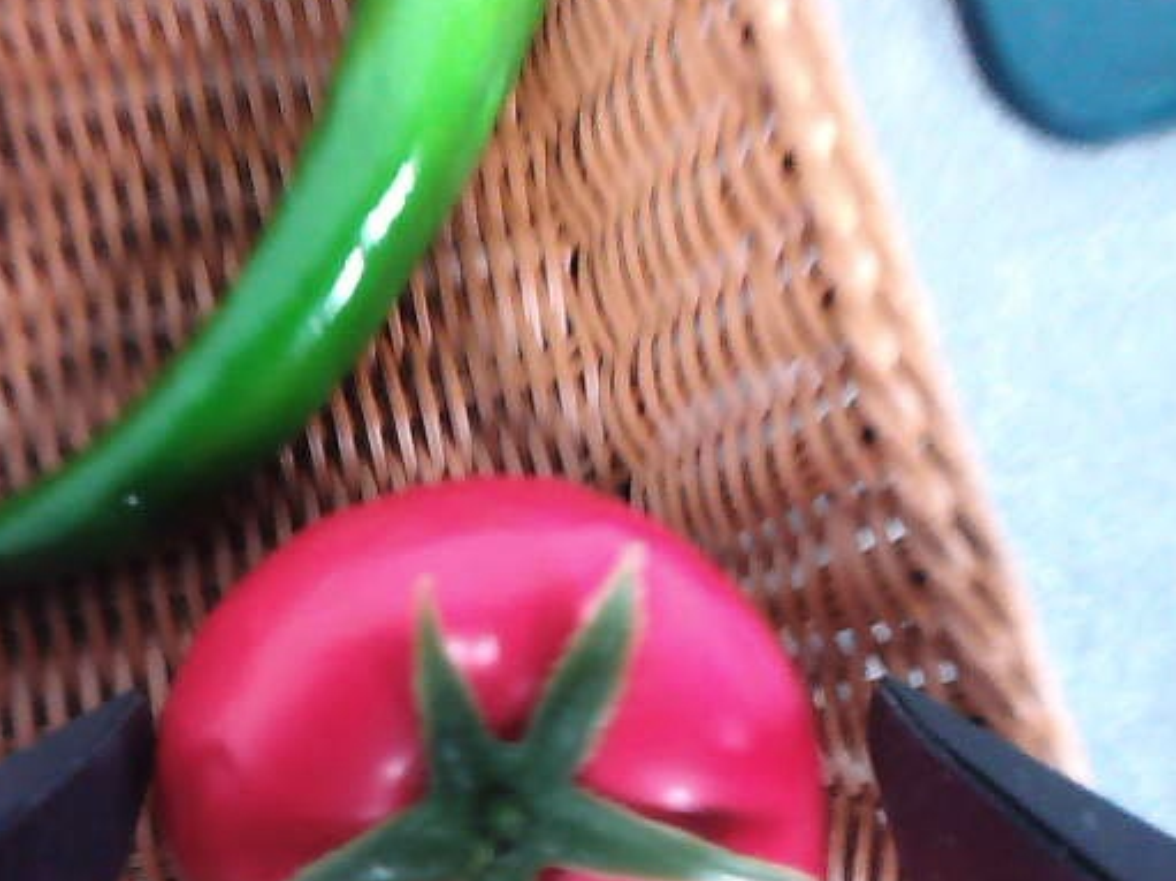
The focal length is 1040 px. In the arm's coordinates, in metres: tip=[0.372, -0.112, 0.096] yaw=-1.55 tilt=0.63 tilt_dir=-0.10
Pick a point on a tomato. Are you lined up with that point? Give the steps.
Tomato: at (498, 741)
Spot straight below the gripper: (522, 714)
Error right in the image: about -0.004 m
Error up in the image: about -0.003 m
Image right, in the arm's axes = (cos(yaw), sin(yaw)) = (cos(-1.55), sin(-1.55)) = (0.021, -1.000)
Image up, in the arm's axes = (-sin(yaw), cos(yaw)) = (1.000, 0.021)
Move = error right * image right + error up * image up = -0.004 * (0.021, -1.000) + (-0.003) * (1.000, 0.021) = (-0.003, 0.004) m
New position = tip + move = (0.372, -0.112) + (-0.003, 0.004) = (0.369, -0.108) m
Distance to move = sqrt((-0.003)^2 + 0.004^2) = 0.005 m
Lined up (within 0.02 m)? 0.005 < 0.02, so yes
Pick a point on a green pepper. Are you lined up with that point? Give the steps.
Green pepper: at (314, 258)
Spot straight below the gripper: (522, 714)
Error right in the image: about -0.030 m
Error up in the image: about 0.073 m
Image right, in the arm's axes = (cos(yaw), sin(yaw)) = (cos(-1.55), sin(-1.55)) = (0.021, -1.000)
Image up, in the arm's axes = (-sin(yaw), cos(yaw)) = (1.000, 0.021)
Move = error right * image right + error up * image up = -0.030 * (0.021, -1.000) + 0.073 * (1.000, 0.021) = (0.072, 0.032) m
New position = tip + move = (0.372, -0.112) + (0.072, 0.032) = (0.444, -0.080) m
Distance to move = sqrt(0.072^2 + 0.032^2) = 0.079 m
Lined up (within 0.02 m)? 0.079 >= 0.02, so no
